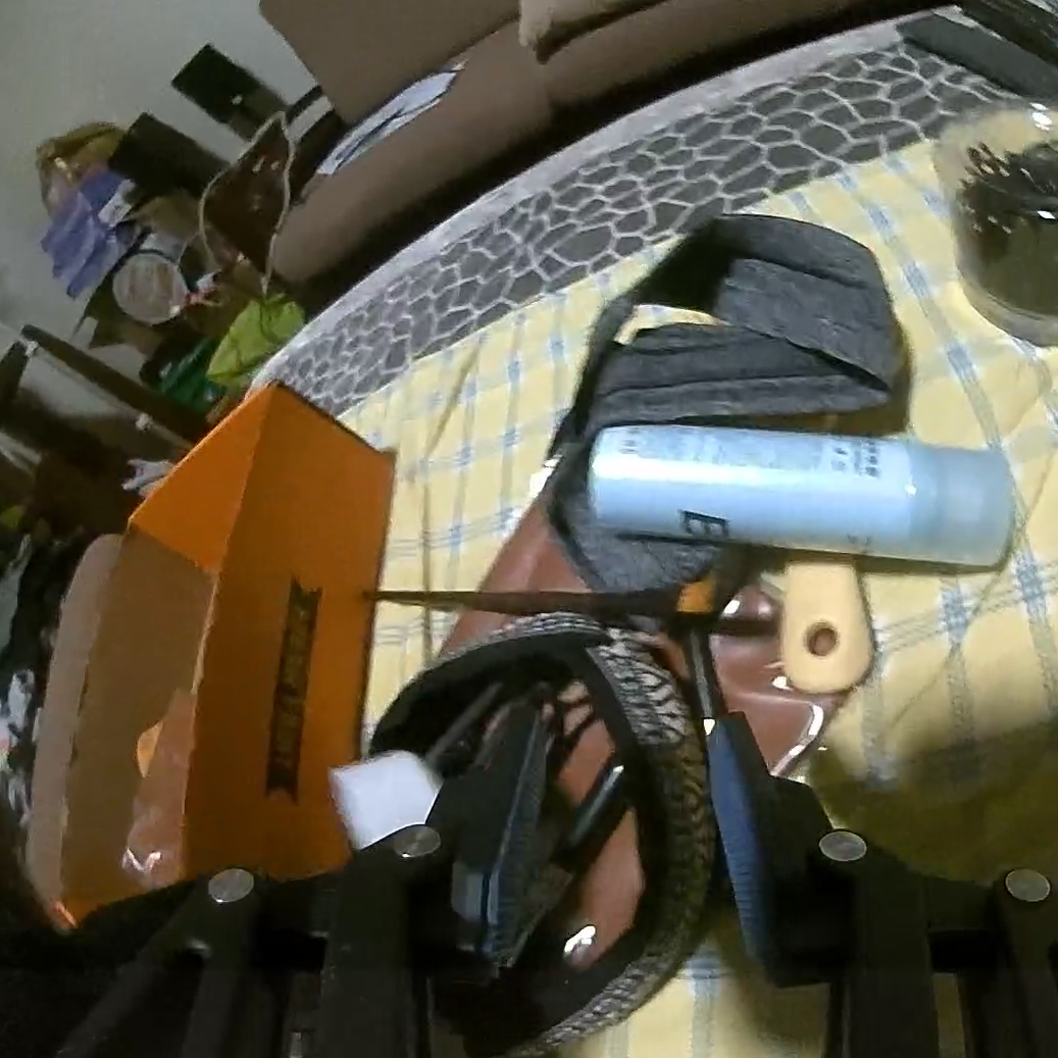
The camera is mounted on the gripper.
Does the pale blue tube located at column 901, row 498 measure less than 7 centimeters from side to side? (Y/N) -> Y
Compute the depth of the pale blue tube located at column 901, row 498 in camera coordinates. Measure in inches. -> 6 inches
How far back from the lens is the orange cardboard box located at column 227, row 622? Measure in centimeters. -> 22 centimeters
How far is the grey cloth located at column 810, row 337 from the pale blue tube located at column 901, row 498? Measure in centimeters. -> 6 centimeters
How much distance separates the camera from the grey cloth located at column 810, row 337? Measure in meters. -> 0.19 meters
